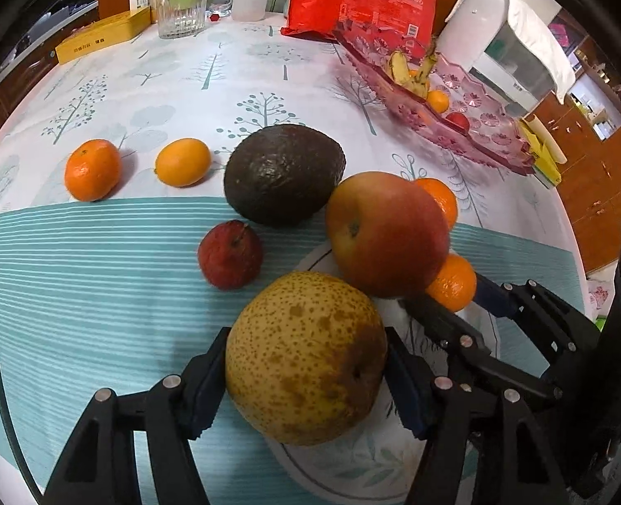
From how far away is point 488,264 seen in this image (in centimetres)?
19.8

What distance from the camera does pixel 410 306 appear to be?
0.137 m

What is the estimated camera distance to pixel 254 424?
7.5 cm

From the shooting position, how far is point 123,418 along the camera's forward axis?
0.052 m

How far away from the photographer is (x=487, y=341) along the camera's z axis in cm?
16.6

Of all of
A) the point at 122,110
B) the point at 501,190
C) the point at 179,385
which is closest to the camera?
the point at 179,385

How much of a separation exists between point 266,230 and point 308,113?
12.8cm

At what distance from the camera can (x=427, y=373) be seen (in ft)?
0.251

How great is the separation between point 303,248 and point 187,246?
0.070 meters

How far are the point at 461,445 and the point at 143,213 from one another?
0.189m

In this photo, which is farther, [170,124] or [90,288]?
[170,124]

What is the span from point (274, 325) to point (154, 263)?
0.311 feet

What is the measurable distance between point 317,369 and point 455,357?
71mm

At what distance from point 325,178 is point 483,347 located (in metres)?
0.119

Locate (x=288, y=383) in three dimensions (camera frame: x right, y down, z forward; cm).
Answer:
(-0.6, 3.9, 6.8)

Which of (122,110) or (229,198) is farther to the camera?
(122,110)

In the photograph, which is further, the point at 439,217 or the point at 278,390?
the point at 439,217

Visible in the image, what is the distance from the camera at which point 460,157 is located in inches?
9.99

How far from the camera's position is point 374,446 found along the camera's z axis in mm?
117

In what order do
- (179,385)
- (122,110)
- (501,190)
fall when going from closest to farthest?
1. (179,385)
2. (122,110)
3. (501,190)

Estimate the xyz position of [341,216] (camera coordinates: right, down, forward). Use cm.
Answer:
(1.4, -1.7, 11.5)

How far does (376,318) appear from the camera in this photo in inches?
3.57

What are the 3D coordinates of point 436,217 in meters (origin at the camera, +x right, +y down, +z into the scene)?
(0.056, -0.016, 0.103)
